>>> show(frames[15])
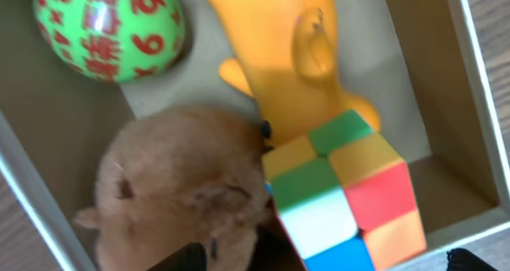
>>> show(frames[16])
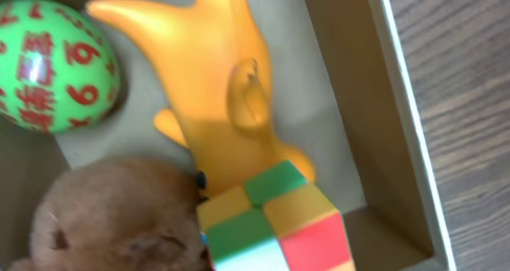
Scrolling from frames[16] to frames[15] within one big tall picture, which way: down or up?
down
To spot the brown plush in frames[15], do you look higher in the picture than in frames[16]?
yes
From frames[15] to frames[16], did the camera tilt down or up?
up
